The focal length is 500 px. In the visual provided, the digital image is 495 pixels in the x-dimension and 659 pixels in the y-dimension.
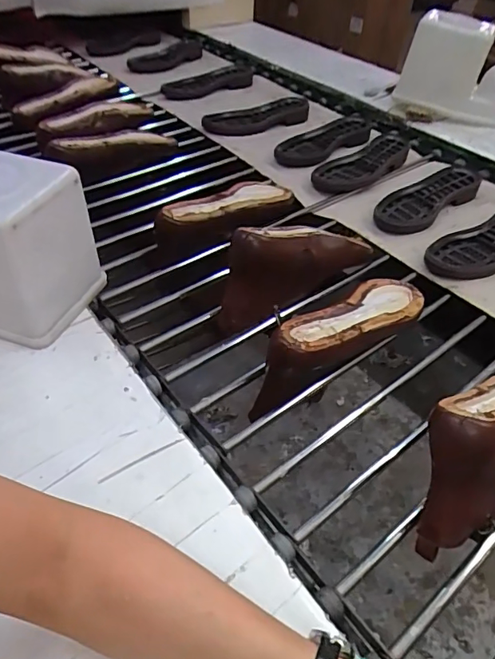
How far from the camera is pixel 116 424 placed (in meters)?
0.491

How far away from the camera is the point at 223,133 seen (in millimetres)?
1084

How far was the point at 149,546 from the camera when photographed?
313mm

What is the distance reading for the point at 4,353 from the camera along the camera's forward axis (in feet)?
1.797

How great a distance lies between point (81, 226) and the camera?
56.0 cm

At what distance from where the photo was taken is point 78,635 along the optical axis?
11.93 inches

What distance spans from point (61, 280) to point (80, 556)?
1.092 feet

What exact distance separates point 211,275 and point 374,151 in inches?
21.38

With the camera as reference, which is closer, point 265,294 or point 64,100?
point 265,294

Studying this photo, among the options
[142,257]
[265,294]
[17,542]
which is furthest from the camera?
[142,257]

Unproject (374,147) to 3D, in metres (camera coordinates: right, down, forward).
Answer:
(0.268, -0.384, 1.043)

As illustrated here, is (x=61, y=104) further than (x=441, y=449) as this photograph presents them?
Yes

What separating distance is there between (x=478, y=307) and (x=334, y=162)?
455 millimetres

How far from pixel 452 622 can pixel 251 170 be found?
2.622 ft

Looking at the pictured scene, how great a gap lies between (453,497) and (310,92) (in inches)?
46.61

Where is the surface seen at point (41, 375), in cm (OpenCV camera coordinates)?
(-21.9, 4.9, 52.7)

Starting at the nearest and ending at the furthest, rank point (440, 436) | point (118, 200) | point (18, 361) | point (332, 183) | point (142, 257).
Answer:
point (440, 436) → point (18, 361) → point (142, 257) → point (118, 200) → point (332, 183)

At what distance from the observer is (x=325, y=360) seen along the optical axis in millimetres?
549

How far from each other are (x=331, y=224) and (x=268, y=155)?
273mm

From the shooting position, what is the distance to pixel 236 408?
29.81 inches

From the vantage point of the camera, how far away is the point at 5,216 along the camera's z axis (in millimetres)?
465

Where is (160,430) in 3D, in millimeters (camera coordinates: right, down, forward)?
(-86, 99, 488)

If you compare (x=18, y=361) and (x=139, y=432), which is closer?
(x=139, y=432)
